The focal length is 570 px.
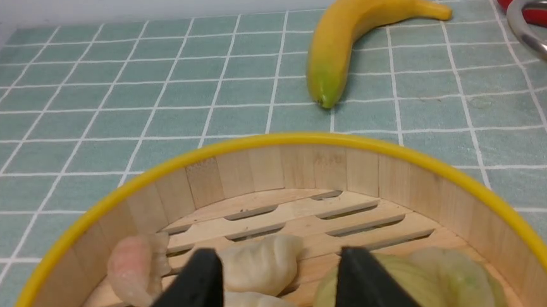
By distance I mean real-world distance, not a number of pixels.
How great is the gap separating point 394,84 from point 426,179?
14.5 cm

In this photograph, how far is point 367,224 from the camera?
1.064 ft

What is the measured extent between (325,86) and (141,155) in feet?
0.461

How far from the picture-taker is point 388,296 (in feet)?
0.306

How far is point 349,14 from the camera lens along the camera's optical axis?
0.463 m

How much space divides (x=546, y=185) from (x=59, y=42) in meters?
0.448

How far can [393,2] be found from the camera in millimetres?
488

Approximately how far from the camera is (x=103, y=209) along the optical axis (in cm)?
30.8

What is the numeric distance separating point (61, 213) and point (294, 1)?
1.005ft

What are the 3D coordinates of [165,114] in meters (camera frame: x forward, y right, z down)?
(0.443, -0.084, -0.031)

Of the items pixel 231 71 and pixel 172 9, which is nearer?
pixel 231 71

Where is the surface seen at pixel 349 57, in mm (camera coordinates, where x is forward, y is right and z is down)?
(438, 58, -74)

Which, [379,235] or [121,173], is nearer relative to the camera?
[379,235]

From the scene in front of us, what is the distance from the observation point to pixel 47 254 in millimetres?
285

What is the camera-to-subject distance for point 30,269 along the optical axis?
0.334 metres

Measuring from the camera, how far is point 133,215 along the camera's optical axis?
321 millimetres

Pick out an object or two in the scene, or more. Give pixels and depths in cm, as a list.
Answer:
- steamer (302,168): 34.3 cm

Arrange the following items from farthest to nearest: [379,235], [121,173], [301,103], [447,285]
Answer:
[301,103], [121,173], [379,235], [447,285]
